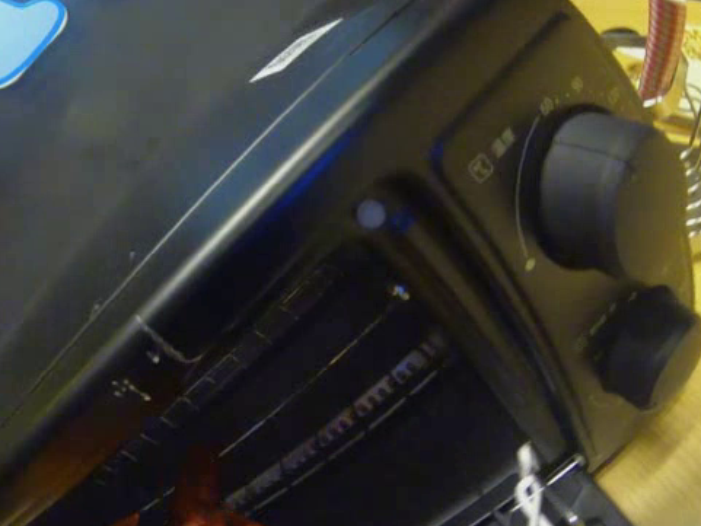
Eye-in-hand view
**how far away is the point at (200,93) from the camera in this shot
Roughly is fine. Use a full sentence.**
From the look of it, the point at (200,93) is 14 in from the camera.

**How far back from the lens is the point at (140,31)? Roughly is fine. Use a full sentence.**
From where the picture was taken, the point at (140,31) is about 13 in away.

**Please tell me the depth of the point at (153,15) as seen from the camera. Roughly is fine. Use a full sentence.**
Along the camera's viewing axis, the point at (153,15) is 13 in out.

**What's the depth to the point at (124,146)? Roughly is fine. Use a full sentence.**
From where the picture was taken, the point at (124,146) is about 13 in away.

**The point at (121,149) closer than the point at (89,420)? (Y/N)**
N.

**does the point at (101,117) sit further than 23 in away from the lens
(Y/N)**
N.

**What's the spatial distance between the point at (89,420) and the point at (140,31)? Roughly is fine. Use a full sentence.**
The direct distance between the point at (89,420) and the point at (140,31) works out to 15 in.

